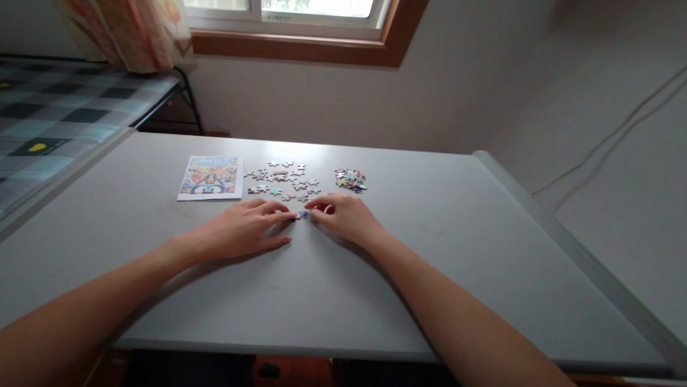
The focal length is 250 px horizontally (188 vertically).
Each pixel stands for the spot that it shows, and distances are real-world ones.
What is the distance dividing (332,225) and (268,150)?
292 millimetres

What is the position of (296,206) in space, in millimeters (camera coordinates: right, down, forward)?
(-78, 29, 401)

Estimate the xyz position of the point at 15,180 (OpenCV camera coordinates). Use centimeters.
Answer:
(-68.5, -3.5, 39.3)

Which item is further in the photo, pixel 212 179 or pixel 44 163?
pixel 44 163

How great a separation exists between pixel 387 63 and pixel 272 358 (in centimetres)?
150.7

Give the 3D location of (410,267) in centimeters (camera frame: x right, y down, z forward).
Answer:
(7.2, 11.1, 30.0)

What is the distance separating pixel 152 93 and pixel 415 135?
1.165 m

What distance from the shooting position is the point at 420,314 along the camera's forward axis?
289mm

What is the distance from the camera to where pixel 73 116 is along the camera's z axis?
2.021 feet

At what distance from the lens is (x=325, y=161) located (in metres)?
0.516

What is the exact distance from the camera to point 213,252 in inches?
10.26

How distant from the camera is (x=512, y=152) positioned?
1.389m

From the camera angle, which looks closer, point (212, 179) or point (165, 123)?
point (212, 179)

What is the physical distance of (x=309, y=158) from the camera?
51.3 cm

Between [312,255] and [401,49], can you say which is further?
[401,49]

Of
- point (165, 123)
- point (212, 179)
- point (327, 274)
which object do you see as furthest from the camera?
point (165, 123)

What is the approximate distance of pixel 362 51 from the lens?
1.088 metres

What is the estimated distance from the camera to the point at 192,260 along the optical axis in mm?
248

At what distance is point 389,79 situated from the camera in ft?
3.778

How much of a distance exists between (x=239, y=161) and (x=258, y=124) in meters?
0.964

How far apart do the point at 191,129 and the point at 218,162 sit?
0.843m

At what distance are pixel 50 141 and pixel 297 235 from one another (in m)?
0.786

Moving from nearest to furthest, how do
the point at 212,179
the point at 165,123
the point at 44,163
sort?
the point at 212,179, the point at 44,163, the point at 165,123
